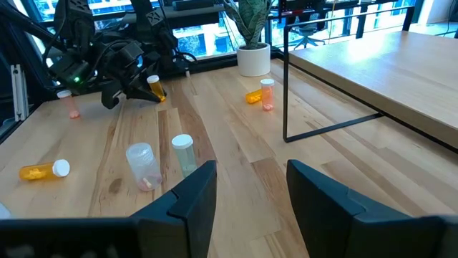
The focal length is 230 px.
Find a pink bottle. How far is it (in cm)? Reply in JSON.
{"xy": [268, 82], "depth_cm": 45.7}
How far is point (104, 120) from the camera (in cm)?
52.1
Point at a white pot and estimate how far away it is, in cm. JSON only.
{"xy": [253, 59], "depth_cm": 64.1}
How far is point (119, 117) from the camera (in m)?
0.521
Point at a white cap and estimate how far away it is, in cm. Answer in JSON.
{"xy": [182, 140], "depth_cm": 31.4}
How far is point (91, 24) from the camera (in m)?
0.469
